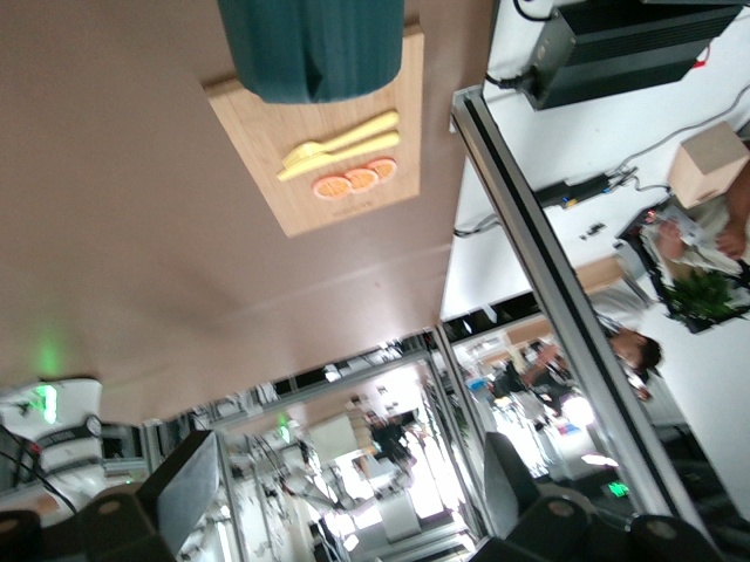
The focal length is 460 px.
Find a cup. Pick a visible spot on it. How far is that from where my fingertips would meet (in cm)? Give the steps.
Where the fingertips would meet: pixel (350, 457), depth ≈ 16.4 cm
Cup: pixel (311, 48), depth ≈ 16.7 cm
Ahead = object depth - fingertip depth = 16.7 - 16.4 = 0.3 cm
Right of the fingertips ≈ -1.5 cm
Down from the fingertips ≈ -15.0 cm
Straight-line distance = sqrt(ahead^2 + right^2 + down^2) = sqrt(0.3^2 + (-1.5)^2 + (-15.0)^2) = 15.1 cm
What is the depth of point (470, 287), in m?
1.496
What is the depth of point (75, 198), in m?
0.554
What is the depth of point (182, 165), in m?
0.564
